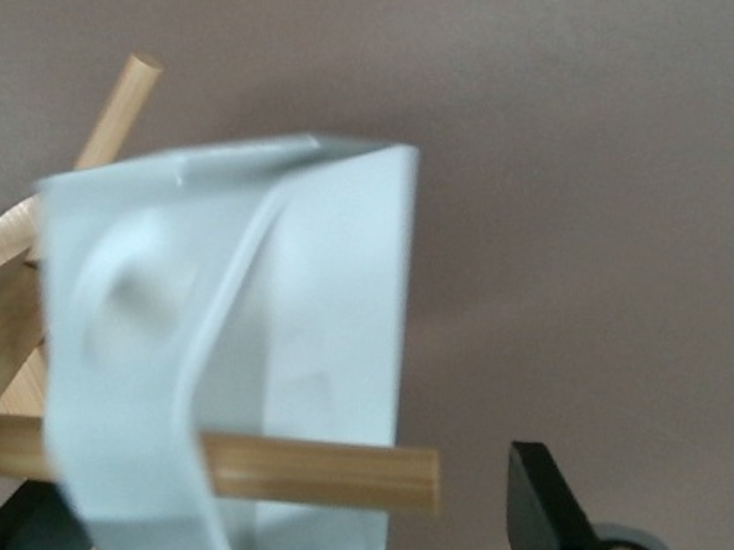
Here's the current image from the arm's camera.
Is the thin peg less than 2.9 centimetres from where the fingers end? Reply YES or NO. -> NO
How far from the camera would you say the cup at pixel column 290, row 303 is? -> 12.5 centimetres
